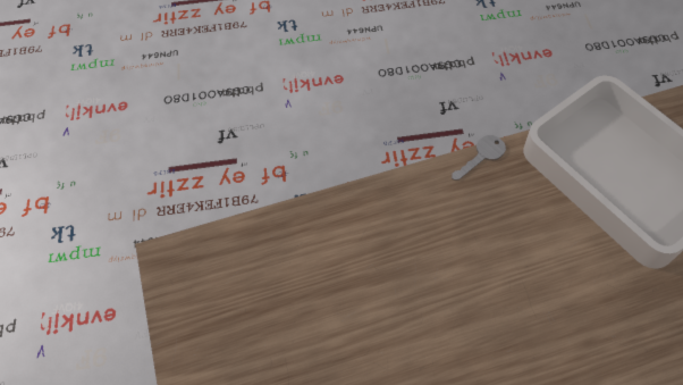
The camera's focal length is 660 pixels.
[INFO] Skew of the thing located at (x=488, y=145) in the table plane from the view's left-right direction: 40 degrees
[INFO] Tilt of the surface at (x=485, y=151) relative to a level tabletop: 2 degrees
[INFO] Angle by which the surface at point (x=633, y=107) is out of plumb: 1 degree
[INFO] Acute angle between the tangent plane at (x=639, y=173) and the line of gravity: 90 degrees
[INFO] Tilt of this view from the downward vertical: 30 degrees
